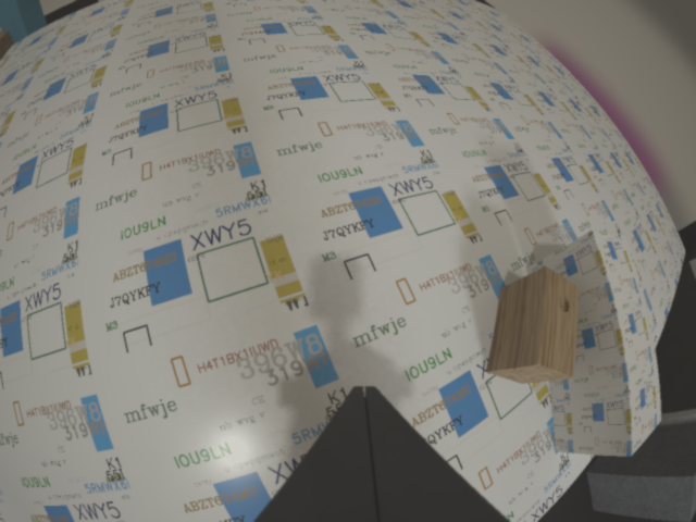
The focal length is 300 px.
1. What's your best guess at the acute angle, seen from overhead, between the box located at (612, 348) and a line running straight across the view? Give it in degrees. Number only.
84
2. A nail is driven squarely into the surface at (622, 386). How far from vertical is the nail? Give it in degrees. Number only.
89
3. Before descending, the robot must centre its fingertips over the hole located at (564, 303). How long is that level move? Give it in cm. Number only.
18.1
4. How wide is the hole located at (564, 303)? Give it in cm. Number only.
1.4
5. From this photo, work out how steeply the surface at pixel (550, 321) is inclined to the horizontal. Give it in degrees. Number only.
0
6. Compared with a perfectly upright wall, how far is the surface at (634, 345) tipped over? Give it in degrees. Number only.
90
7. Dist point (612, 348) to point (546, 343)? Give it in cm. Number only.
7.2
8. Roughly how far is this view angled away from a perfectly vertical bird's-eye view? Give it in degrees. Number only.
26
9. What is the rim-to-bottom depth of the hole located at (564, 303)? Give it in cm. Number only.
0.4
